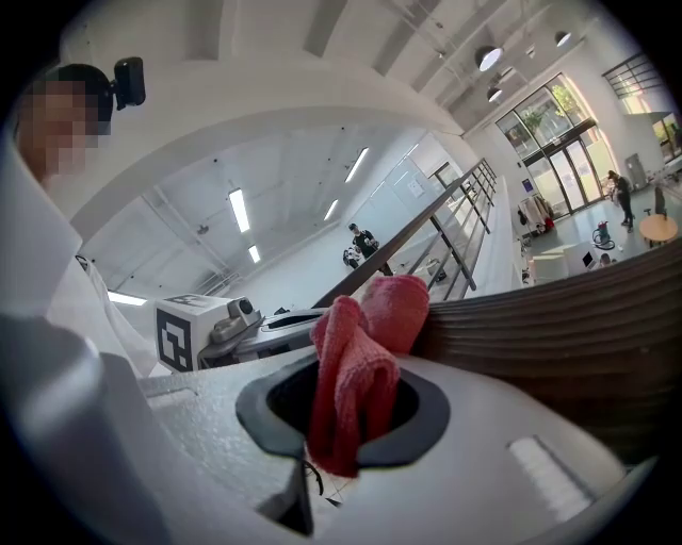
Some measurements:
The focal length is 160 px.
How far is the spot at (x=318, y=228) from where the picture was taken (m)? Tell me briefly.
6.19 m or so.

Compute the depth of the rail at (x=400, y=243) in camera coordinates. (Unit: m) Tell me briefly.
Somewhere near 0.98 m.

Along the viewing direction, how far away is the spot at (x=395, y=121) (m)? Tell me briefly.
Around 1.62 m.

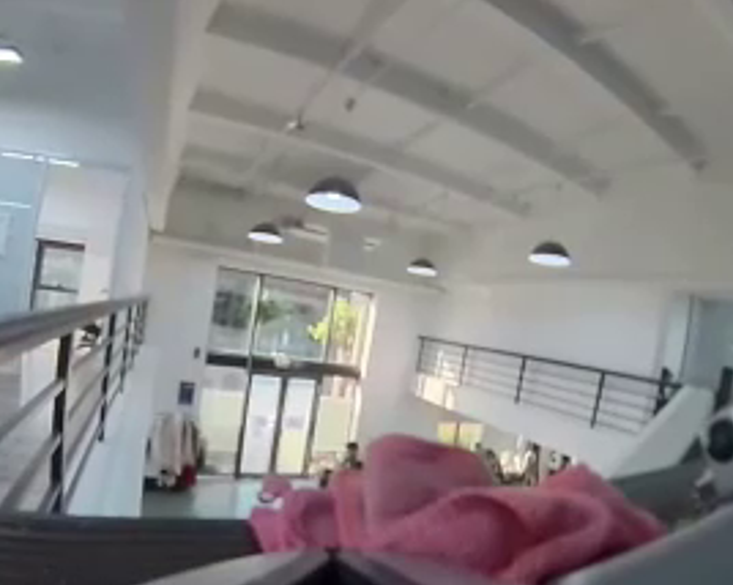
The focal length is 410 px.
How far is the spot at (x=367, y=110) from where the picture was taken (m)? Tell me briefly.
4.74 m or so.

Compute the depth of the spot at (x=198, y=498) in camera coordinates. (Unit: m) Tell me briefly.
Somewhere near 6.28 m.

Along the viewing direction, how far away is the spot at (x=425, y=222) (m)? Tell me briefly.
Around 7.77 m.

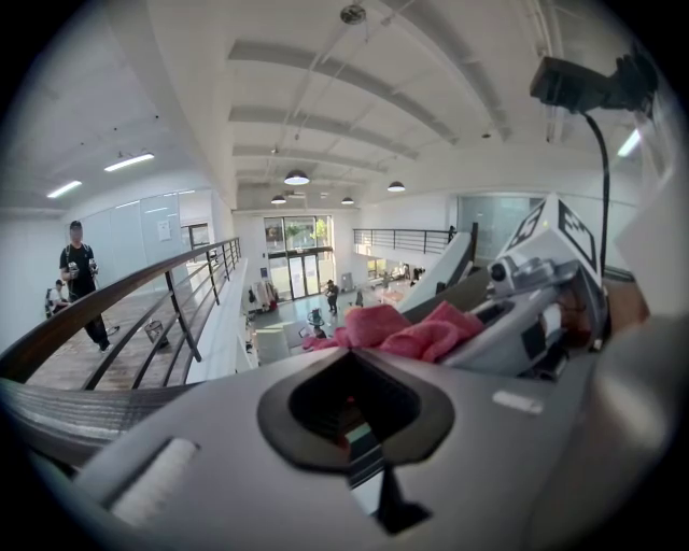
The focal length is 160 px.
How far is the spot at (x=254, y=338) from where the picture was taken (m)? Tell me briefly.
5.10 m or so.

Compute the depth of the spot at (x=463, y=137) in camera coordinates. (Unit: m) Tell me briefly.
Somewhere near 3.08 m.

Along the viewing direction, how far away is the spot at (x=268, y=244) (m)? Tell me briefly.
Around 6.86 m.

